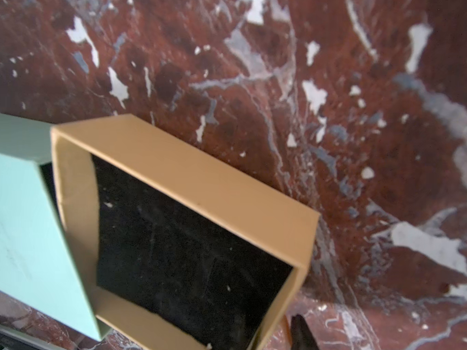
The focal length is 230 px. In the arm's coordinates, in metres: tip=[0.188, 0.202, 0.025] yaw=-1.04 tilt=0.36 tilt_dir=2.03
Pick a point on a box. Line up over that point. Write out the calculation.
Box: pixel (263, 216)
Spot straight below the gripper: (267, 324)
Gap right in the image ≈ -0.002 m
Gap up in the image ≈ 0.049 m
Image right, in the arm's axes = (cos(yaw), sin(yaw)) = (cos(-1.04), sin(-1.04)) = (0.506, -0.862)
Image up, in the arm's axes = (-sin(yaw), cos(yaw)) = (0.862, 0.506)
Move = gap right × image right + gap up × image up = -0.002 × (0.506, -0.862) + 0.049 × (0.862, 0.506) = (0.041, 0.027) m
New position = tip + move = (0.188, 0.202) + (0.041, 0.027) = (0.229, 0.229) m
Distance to move = √(0.041² + 0.027²) = 0.049 m
Already lined up (within 0.02 m)? 0.049 ≥ 0.02, so no
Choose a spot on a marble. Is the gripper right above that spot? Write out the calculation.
Marble: pixel (458, 148)
Spot straight below the gripper: (267, 324)
Gap right in the image ≈ 0.050 m
Gap up in the image ≈ 0.070 m
Image right, in the arm's axes = (cos(yaw), sin(yaw)) = (cos(-1.04), sin(-1.04)) = (0.506, -0.862)
Image up, in the arm's axes = (-sin(yaw), cos(yaw)) = (0.862, 0.506)
Move = gap right × image right + gap up × image up = 0.050 × (0.506, -0.862) + 0.070 × (0.862, 0.506) = (0.086, -0.008) m
New position = tip + move = (0.188, 0.202) + (0.086, -0.008) = (0.274, 0.194) m
Distance to move = √(0.086² + (-0.008)²) = 0.086 m
Lined up (within 0.02 m)? 0.086 ≥ 0.02, so no
